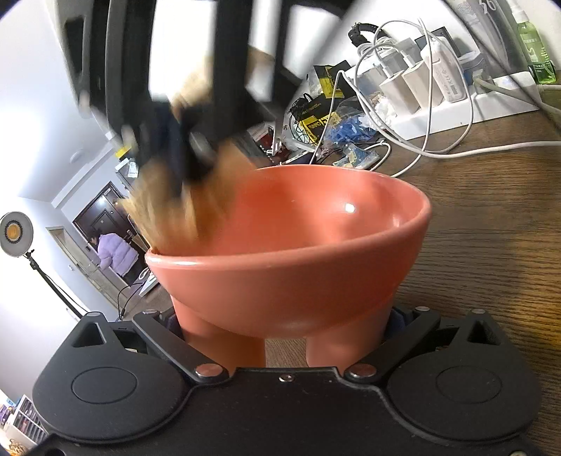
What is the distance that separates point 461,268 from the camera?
0.430 feet

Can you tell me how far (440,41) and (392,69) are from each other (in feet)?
0.38

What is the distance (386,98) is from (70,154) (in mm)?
4118

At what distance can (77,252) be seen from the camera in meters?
3.07

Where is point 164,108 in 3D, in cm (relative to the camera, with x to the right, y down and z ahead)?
(-7.1, -7.2, 12.8)

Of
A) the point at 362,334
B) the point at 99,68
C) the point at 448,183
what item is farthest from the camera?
the point at 448,183

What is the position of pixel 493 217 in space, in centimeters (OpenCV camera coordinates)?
(13.9, -1.0, 13.6)

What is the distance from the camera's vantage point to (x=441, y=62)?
0.676 ft

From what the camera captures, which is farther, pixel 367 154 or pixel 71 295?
pixel 71 295

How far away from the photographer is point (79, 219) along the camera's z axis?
11.098 ft

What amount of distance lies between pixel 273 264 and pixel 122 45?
5.47 inches

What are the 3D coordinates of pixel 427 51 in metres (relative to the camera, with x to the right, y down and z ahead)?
(0.156, -0.201, 0.208)

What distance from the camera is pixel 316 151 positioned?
50.2 centimetres

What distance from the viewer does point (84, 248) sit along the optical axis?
327.7cm

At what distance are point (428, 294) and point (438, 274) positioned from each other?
0.052 ft

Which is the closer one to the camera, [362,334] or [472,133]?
[362,334]

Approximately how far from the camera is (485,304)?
10.3 centimetres

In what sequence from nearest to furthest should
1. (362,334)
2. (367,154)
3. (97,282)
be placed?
(362,334), (367,154), (97,282)

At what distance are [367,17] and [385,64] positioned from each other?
6.50 inches

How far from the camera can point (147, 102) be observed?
122mm

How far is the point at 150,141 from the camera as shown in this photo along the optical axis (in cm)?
13.0

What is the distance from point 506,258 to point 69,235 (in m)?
4.62

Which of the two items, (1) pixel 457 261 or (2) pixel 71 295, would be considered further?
(2) pixel 71 295
